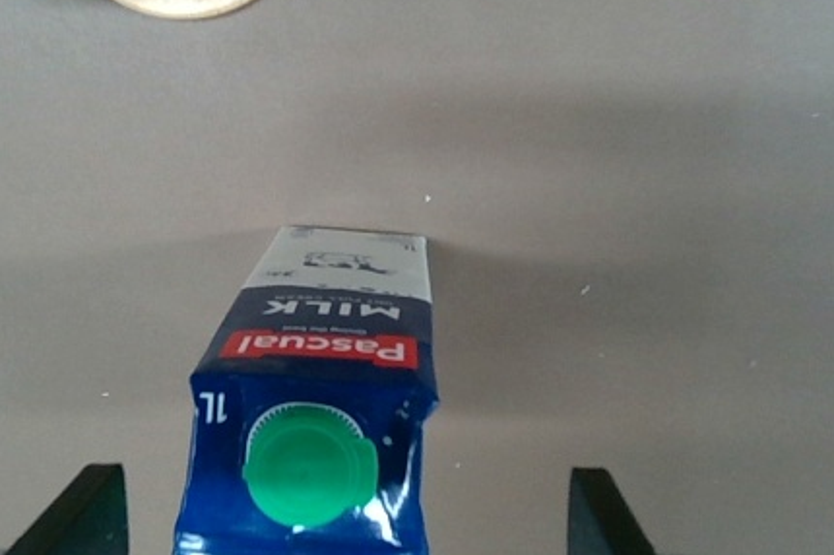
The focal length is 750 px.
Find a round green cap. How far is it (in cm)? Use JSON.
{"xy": [313, 466], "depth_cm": 19.7}
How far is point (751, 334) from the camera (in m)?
0.40
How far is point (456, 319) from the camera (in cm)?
40.1
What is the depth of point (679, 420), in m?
0.41
